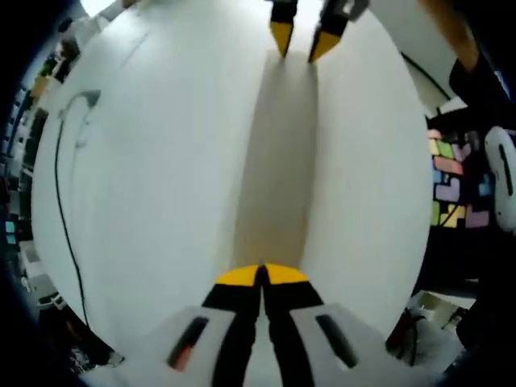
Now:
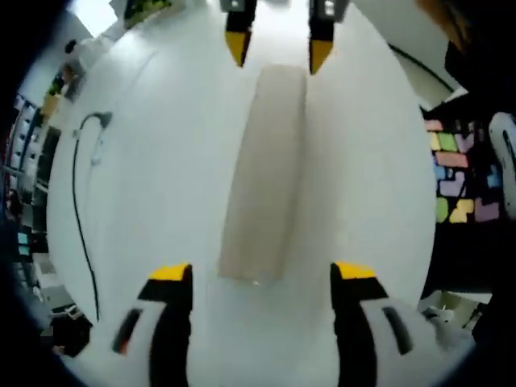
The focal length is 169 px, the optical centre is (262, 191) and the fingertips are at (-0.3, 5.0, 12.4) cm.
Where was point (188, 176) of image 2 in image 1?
[183, 168]
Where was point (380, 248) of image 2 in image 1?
[377, 250]
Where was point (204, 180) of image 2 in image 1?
[201, 173]
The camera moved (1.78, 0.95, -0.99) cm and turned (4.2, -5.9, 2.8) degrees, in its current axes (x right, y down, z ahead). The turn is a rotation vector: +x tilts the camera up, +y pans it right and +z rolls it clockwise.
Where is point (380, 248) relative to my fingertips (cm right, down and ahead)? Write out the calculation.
Match in image 1: (377, 250)
Lens distortion: large, but it has little effect on this depth
Without the rotation = (377, 250) rotated by (-4.2, 5.9, -2.8) degrees = (412, 263)
Disparity in x = 412 − 380 = 32 px
Pixels from centre = 412 − 262 = 150 px
Depth = (focal length × move right − pixels from centre × move ahead) ÷ disparity = (169 × 1.78 − 150 × (-0.99)) ÷ 32 = (300.82 − (-148.5)) ÷ 32 = 449.32 ÷ 32 = 14.0 cm
Right of the camera ≈ 12.6 cm
Down from the camera ≈ 6.2 cm
From the fingertips = (right, down, depth) − fingertips = (12.6, 6.2, 14.0) − (-0.3, 5.0, 12.4) = (12.9, 1.2, 1.6) cm
Would the fingertips close on that exact spot? no
